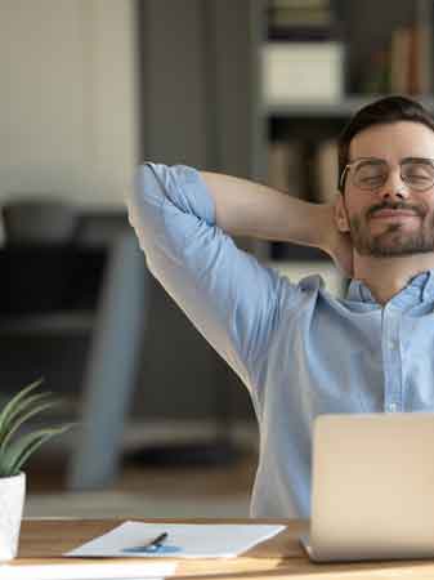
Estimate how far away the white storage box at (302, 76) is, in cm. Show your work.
Endpoints: (261, 72), (344, 72)
Real size ~ 21.2 cm
Size in pixels = 344 - 261 = 83 px
Focal length ~ 2260 px
Depth = focal length * real size / size in pixels = 2260 * 21.2 / 83 = 577.3 cm
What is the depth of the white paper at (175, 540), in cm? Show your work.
Endpoints: (66, 554), (284, 526)
Real size ~ 24.7 cm
Size in pixels = sqrt((284 - 66)**2 + (554 - 526)**2) = 220 px
Depth = focal length * real size / size in pixels = 2260 * 24.7 / 220 = 253.7 cm
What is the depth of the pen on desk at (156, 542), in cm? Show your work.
Endpoints: (146, 549), (168, 532)
Real size ~ 3.0 cm
Size in pixels = sqrt((168 - 146)**2 + (549 - 532)**2) = 28 px
Depth = focal length * real size / size in pixels = 2260 * 3.0 / 28 = 242.1 cm
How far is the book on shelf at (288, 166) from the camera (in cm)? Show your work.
Endpoints: (289, 142), (289, 194)
Real size ~ 13.5 cm
Size in pixels = 194 - 142 = 52 px
Depth = focal length * real size / size in pixels = 2260 * 13.5 / 52 = 586.7 cm
